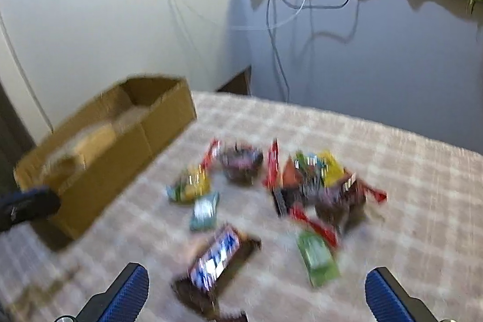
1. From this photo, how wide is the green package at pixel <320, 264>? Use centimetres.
About 2.4 cm.
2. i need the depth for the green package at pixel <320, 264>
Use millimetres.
That's 215 mm.
